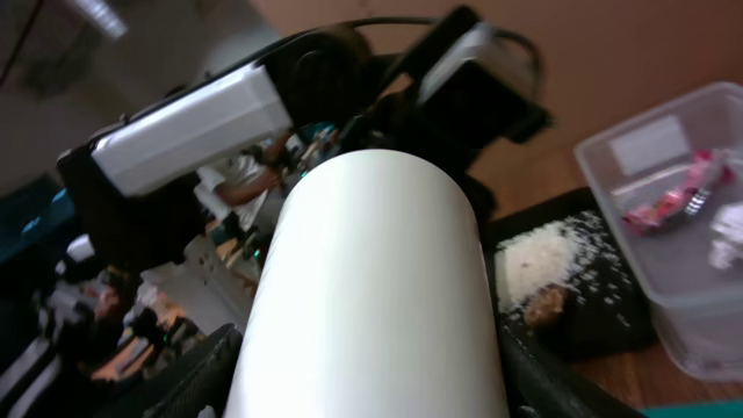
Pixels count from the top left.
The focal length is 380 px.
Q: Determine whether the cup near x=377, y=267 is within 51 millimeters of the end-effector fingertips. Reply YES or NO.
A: YES.
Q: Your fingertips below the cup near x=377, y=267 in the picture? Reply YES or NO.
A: YES.
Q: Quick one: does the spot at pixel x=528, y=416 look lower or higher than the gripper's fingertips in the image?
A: Lower.
